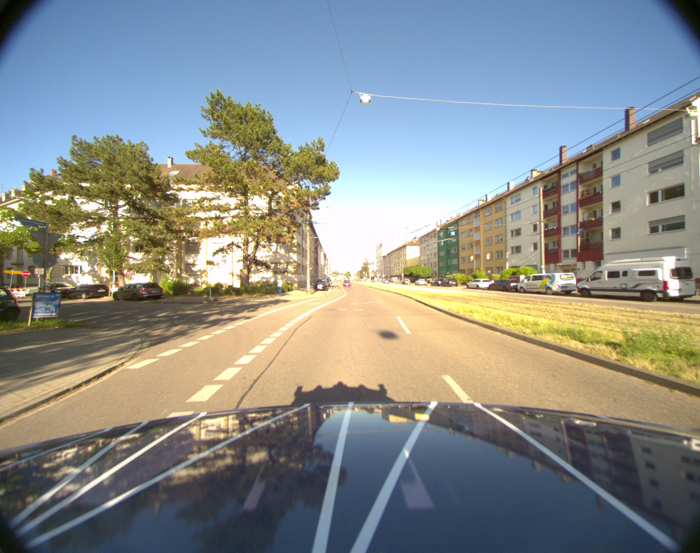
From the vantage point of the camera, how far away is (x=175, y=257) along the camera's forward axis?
3565 cm

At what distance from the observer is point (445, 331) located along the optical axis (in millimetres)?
7714

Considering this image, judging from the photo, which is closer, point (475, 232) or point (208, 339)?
point (208, 339)

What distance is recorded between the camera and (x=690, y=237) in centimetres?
2021

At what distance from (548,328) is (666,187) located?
94.0ft

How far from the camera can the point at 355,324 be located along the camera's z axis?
9.44 m

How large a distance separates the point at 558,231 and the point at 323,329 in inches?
1497

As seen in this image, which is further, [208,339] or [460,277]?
[460,277]

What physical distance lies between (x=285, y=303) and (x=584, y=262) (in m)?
34.6

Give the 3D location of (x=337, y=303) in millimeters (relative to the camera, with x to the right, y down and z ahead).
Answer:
(-952, 1647, 16875)

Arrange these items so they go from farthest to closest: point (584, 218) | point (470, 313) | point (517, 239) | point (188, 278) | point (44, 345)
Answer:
point (517, 239), point (188, 278), point (584, 218), point (470, 313), point (44, 345)

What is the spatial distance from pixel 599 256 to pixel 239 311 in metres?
36.8

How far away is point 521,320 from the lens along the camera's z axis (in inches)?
325

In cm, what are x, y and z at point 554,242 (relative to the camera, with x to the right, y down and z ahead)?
(2866, -517, 3477)

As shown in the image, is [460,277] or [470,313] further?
[460,277]

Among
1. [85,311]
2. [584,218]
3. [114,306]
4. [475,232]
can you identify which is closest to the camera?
[85,311]

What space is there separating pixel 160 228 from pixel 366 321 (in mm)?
30200

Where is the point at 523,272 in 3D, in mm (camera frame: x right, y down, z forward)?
(24428, -949, 34925)

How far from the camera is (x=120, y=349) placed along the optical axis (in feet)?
21.3

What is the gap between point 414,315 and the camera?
1106cm

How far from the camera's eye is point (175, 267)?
3559cm

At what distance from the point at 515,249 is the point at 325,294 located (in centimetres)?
3299

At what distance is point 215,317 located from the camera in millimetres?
11397
